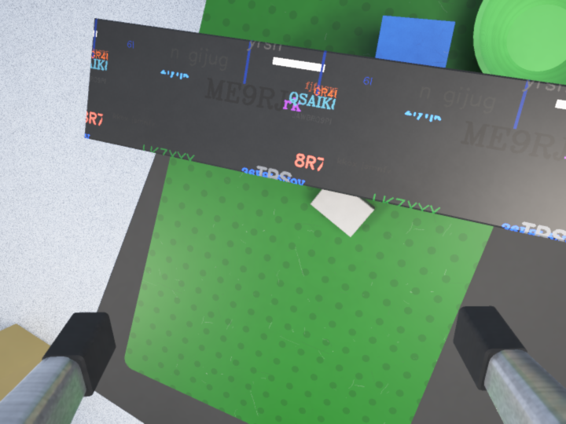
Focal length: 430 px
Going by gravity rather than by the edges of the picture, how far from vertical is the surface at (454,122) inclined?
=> About 90°
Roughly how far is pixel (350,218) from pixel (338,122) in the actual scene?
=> About 19.0 centimeters
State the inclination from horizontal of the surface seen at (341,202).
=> About 0°
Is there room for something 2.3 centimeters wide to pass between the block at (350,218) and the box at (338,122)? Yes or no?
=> No
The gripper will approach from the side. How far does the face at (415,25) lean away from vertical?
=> About 90°
